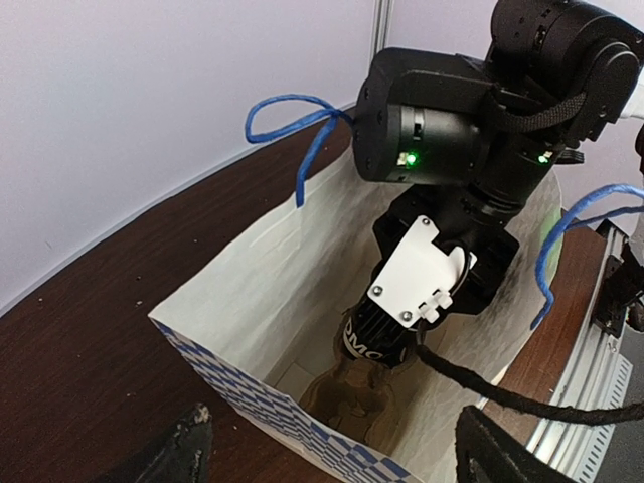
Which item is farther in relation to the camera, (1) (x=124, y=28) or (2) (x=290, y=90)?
(2) (x=290, y=90)

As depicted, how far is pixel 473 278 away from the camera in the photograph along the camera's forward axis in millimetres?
226

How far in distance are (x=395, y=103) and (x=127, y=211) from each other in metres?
0.595

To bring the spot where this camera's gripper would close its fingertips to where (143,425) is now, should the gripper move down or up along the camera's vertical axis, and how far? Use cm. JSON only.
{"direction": "down", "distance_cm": 16.3}

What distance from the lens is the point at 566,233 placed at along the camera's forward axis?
1.898 feet

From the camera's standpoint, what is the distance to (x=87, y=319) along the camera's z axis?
42.2 cm

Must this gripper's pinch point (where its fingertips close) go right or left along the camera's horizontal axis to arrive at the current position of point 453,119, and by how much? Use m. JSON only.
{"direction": "right", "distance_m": 0.059}

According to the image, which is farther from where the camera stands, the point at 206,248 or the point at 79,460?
the point at 206,248

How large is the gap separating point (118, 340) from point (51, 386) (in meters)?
0.135

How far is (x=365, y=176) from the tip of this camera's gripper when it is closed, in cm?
12.4

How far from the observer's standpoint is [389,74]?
136mm

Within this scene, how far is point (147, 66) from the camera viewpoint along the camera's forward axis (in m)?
0.439

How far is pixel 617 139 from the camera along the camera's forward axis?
1.636ft

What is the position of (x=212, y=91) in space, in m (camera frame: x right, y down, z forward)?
(-0.221, -0.301, 0.560)

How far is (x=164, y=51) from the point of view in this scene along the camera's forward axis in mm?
444

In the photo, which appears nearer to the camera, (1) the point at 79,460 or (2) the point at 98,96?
(1) the point at 79,460

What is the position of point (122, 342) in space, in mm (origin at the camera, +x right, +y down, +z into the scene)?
(-296, 129, 406)

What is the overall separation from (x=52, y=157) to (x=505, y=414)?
760 mm

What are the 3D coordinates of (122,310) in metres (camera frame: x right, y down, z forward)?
(-0.313, 0.088, 0.438)

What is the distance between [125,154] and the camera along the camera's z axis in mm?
501

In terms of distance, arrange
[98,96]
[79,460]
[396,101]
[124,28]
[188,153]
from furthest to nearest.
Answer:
[188,153]
[98,96]
[124,28]
[79,460]
[396,101]

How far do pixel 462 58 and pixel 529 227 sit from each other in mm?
163

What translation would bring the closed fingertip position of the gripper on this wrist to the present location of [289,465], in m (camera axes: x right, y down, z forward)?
(-0.048, 0.188, 0.235)

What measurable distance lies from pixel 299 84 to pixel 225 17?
0.827 feet

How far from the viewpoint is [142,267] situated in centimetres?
48.9

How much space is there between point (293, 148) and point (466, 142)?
0.590 m

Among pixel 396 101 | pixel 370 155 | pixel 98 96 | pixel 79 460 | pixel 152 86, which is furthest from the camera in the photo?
pixel 152 86
